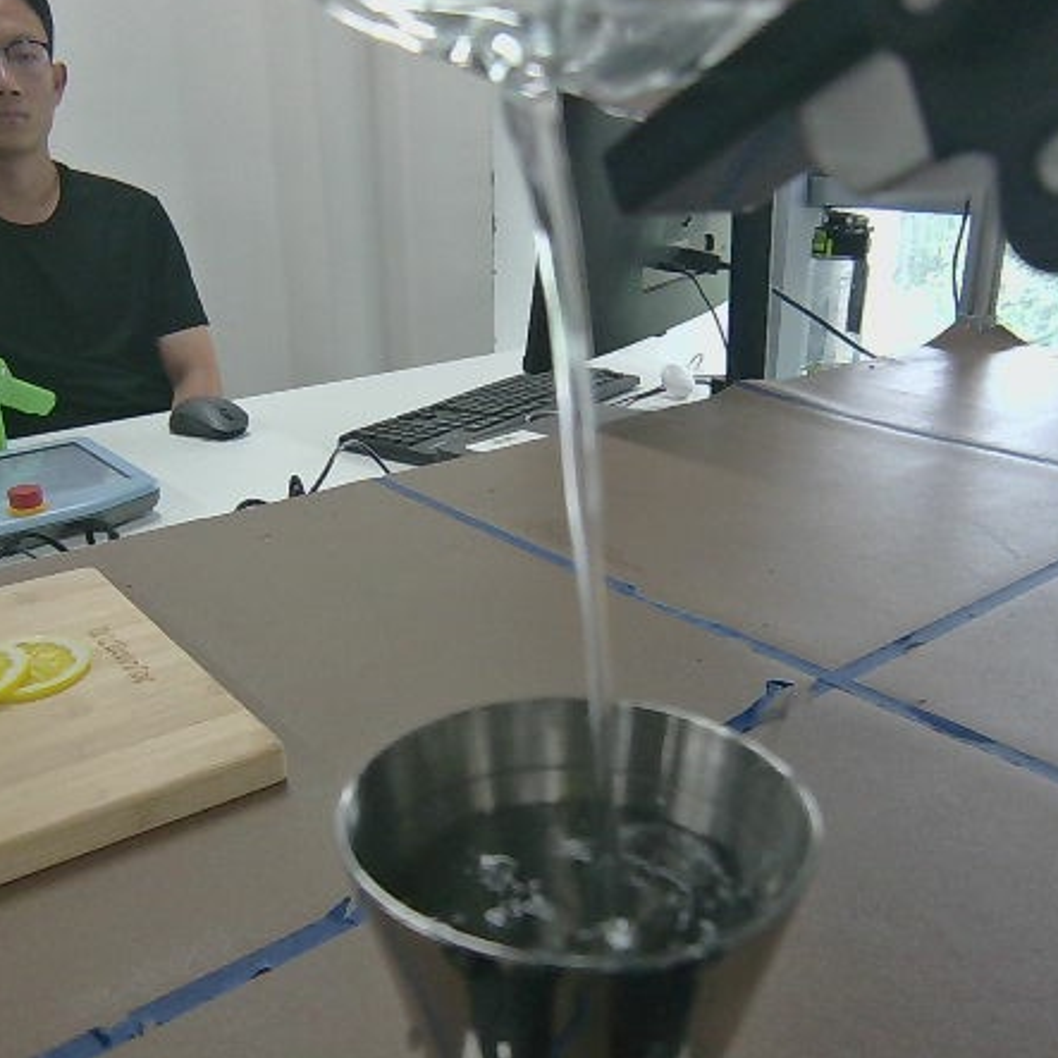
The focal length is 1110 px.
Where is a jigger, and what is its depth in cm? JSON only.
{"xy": [552, 1040], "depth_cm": 9.8}
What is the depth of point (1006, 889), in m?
0.375
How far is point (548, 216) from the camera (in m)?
0.146
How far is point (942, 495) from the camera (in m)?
0.756
